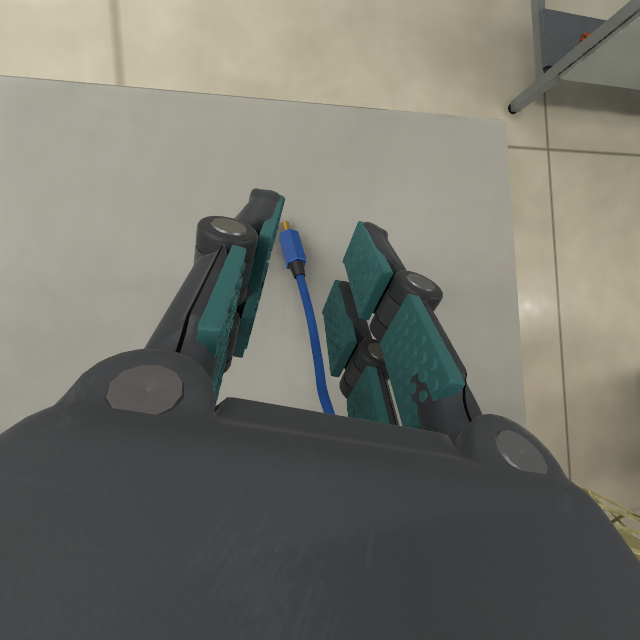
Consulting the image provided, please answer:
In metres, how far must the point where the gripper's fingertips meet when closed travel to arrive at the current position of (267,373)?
0.121

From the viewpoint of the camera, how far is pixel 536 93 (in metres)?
1.135

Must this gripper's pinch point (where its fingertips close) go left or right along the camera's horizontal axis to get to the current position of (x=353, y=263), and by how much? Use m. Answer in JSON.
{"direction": "right", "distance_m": 0.019}

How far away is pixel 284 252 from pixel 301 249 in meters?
0.012

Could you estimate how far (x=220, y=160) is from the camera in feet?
0.732

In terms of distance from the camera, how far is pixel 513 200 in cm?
124.6

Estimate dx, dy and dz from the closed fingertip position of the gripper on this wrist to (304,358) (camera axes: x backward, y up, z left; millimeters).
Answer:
(-108, -46, 6)

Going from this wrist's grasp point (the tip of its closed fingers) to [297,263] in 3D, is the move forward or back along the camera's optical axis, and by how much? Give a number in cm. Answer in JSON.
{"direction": "forward", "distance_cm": 8.4}

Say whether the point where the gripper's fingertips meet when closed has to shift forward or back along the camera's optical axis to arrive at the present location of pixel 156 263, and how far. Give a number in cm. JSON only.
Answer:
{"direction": "forward", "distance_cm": 8.5}

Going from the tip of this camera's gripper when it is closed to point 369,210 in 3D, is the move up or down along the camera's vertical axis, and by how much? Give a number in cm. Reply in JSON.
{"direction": "up", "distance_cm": 7.2}

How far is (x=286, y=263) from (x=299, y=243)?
0.018 m

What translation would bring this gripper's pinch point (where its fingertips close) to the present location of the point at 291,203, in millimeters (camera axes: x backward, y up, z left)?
(-107, 72, 16)

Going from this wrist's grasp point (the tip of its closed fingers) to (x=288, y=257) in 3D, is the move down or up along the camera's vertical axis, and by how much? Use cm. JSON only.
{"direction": "up", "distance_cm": 2.7}

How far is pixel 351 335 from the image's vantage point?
115 millimetres

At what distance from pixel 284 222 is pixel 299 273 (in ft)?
0.149

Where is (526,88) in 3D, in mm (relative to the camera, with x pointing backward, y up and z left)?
(-1160, 876, -782)

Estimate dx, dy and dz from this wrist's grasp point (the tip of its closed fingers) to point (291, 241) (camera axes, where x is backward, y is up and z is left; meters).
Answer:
(-0.087, 0.038, 0.014)

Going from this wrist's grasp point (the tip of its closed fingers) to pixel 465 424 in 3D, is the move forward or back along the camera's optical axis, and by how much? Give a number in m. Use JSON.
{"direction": "back", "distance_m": 0.068}

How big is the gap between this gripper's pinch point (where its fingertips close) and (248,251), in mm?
48

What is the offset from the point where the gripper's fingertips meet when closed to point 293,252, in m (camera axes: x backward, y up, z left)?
(-0.084, 0.030, 0.012)
